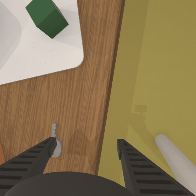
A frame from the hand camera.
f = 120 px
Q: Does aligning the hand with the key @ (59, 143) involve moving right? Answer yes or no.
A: No.
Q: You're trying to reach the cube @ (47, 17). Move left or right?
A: Left.
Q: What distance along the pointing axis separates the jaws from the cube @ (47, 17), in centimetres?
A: ~7.1 centimetres.
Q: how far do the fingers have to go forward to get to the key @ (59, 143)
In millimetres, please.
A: ~45 millimetres.
